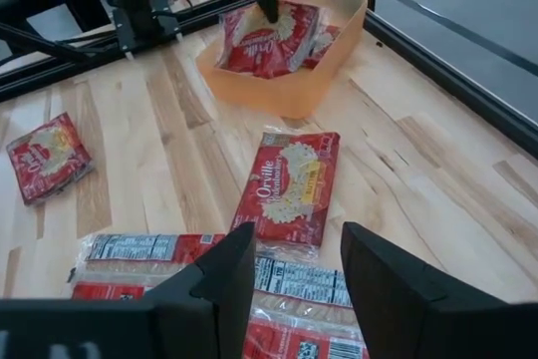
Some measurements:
| gripper lateral delta to the nutrition label at pixel (311, 283) | 3 cm to the right |
| the nutrition label at pixel (311, 283) distance along gripper axis | 17 cm |
| gripper-frame vertical shift to the nutrition label at pixel (311, 283) | 15 cm down |
